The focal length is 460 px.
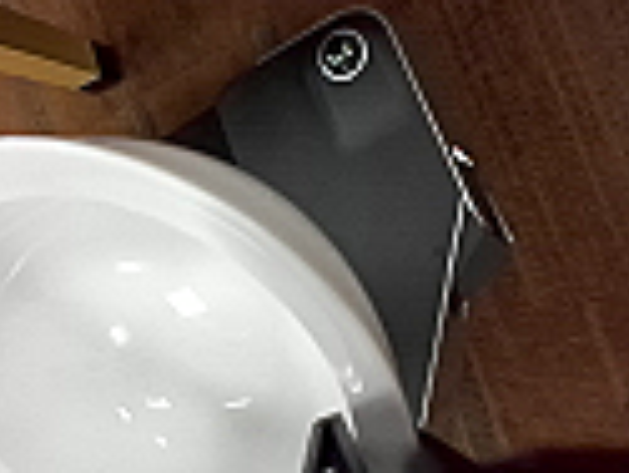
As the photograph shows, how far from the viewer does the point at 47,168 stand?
0.431 ft

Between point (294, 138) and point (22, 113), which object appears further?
point (22, 113)

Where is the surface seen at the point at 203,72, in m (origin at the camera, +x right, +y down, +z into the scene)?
(-0.214, -0.316, 0.868)

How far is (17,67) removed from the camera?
0.769m

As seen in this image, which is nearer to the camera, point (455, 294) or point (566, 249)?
point (455, 294)

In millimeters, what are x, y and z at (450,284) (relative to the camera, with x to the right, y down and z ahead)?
(132, 47, 448)

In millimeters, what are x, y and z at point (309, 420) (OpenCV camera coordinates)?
(-2, 63, 156)

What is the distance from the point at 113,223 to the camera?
0.493 feet

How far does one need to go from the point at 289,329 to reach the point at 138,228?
0.061 metres

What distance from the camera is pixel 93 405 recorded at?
16.3 centimetres

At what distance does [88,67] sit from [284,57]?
0.551m

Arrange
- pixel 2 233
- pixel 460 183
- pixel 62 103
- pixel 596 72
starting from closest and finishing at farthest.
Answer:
pixel 2 233, pixel 460 183, pixel 596 72, pixel 62 103

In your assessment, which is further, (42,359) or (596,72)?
(596,72)

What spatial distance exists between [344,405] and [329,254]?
0.047 m

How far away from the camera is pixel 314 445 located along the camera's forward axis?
5.05 inches

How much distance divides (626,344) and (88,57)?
1045mm

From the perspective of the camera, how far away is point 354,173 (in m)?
0.487

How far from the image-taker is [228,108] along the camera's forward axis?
0.545 m

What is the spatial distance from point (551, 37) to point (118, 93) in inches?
31.73

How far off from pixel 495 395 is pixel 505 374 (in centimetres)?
3.8

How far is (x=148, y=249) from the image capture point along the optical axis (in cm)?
15.4

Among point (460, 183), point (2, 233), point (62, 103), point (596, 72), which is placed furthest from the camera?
point (62, 103)

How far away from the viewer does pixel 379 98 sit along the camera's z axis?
476 mm
